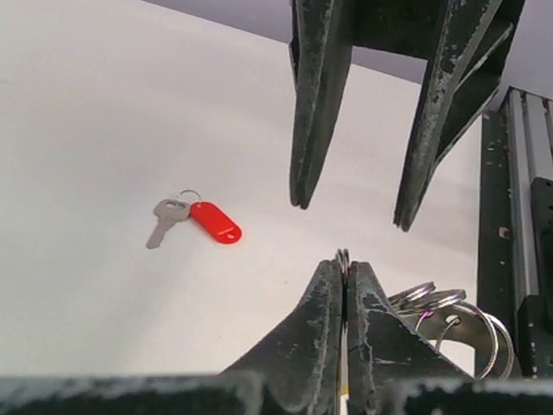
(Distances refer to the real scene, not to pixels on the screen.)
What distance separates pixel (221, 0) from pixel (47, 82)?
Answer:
That's roughly 28.6 cm.
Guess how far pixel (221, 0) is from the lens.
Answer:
Depth: 76.2 cm.
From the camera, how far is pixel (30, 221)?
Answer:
That's 42.2 cm.
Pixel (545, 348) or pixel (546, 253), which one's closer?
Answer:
Pixel (545, 348) is closer to the camera.
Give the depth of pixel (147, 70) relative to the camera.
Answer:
The depth is 61.1 cm.
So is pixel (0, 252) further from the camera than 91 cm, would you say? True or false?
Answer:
False.
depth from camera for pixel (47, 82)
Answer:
It's roughly 56.4 cm from the lens.
